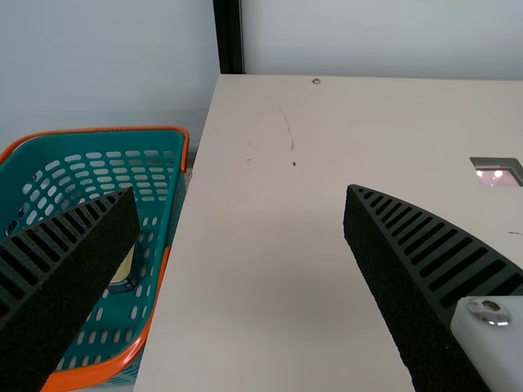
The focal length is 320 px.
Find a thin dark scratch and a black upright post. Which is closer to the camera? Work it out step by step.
Thin dark scratch: at (287, 122), depth: about 46.2 cm
Black upright post: at (229, 36), depth: about 51.4 cm
Comparison: 46.2 < 51.4
Closer: thin dark scratch
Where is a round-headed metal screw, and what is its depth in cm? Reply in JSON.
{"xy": [488, 309], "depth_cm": 6.3}
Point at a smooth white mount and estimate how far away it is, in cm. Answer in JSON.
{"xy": [500, 336], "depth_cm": 5.8}
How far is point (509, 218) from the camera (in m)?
0.348
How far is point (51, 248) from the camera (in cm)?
8.8
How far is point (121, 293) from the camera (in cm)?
52.3
